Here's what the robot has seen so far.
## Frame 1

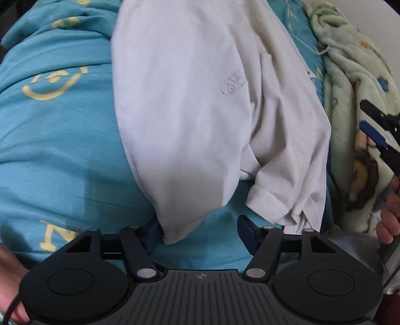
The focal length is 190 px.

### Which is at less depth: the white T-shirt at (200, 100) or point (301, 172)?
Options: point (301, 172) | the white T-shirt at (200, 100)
the white T-shirt at (200, 100)

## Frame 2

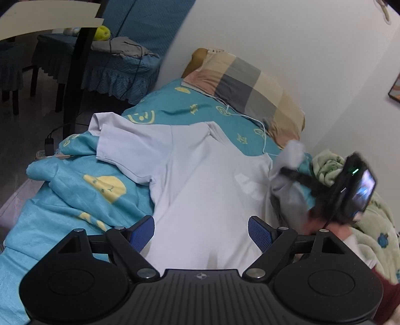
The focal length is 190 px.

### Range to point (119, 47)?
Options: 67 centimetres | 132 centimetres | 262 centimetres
67 centimetres

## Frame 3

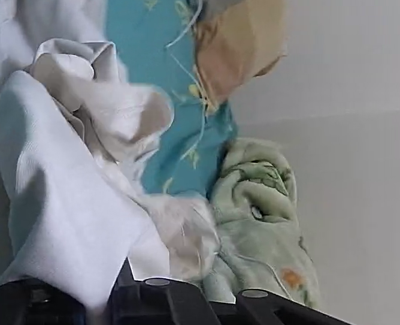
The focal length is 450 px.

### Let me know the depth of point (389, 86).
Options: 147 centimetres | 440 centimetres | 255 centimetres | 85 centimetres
147 centimetres

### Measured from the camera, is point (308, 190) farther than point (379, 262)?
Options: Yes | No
Yes

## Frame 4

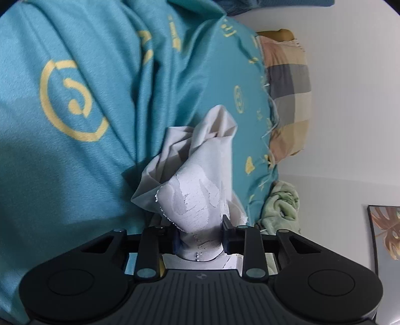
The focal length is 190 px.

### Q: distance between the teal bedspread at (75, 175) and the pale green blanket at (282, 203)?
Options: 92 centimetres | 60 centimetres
92 centimetres

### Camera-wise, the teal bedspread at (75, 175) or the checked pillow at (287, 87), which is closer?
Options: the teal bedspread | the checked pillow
the teal bedspread

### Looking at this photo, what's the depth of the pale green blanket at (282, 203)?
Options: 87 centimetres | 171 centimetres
87 centimetres

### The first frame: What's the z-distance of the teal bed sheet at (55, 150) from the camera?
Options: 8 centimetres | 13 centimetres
13 centimetres

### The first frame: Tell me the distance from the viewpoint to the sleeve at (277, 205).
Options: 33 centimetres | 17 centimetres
17 centimetres

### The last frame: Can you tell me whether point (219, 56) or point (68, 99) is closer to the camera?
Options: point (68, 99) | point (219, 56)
point (68, 99)

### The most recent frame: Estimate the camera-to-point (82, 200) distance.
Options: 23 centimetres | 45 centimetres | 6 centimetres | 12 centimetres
12 centimetres

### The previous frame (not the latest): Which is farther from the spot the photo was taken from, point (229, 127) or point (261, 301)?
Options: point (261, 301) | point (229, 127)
point (229, 127)

